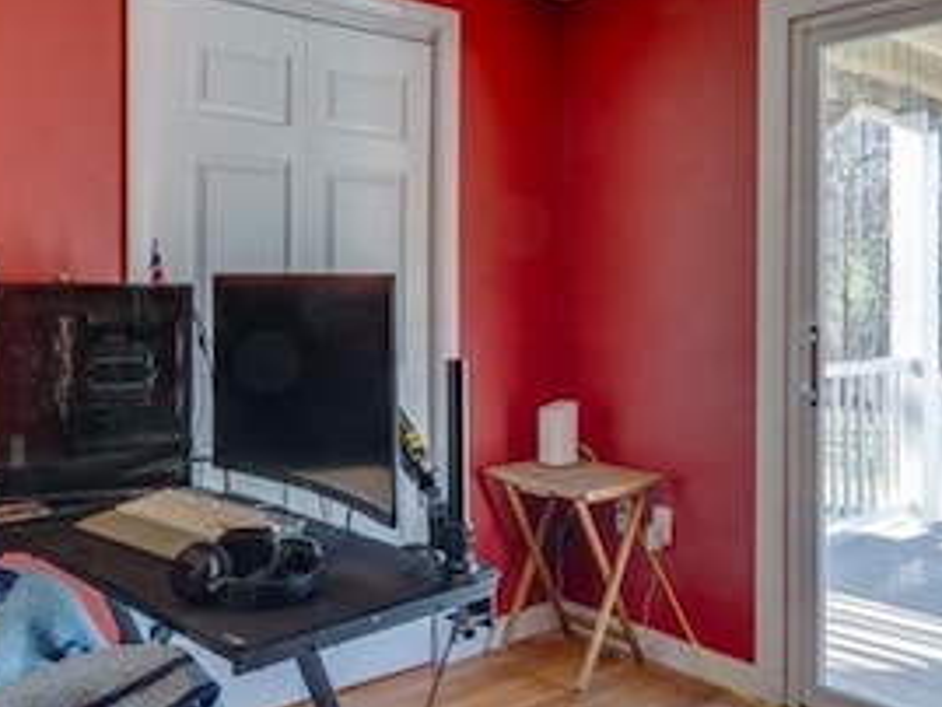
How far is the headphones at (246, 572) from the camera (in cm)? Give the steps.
Edges: (170, 567), (320, 567)
True size ≈ 22.6 cm
Size in the image = 320 - 170 = 150 px
Focal length ≈ 1010 px
Distance = focal length · true size / size in the image = 1010 · 22.6 / 150 = 152.2 cm
